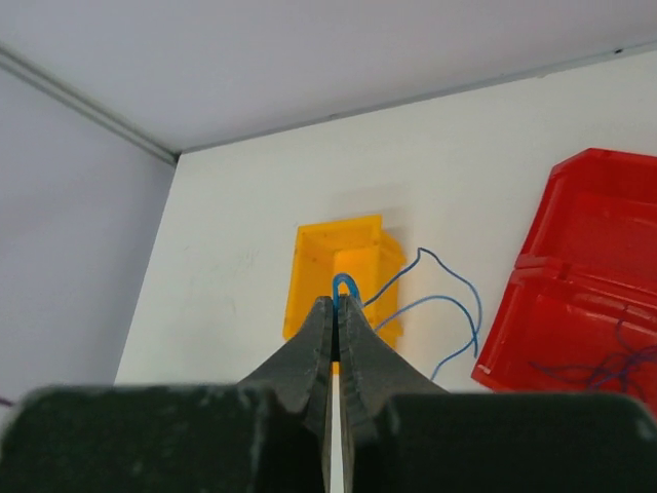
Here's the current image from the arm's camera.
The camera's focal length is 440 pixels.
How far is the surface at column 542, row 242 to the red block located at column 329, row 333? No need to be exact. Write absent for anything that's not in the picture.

absent

Which is closest to the camera between the surface at column 509, row 456 and the surface at column 643, row 210?

the surface at column 509, row 456

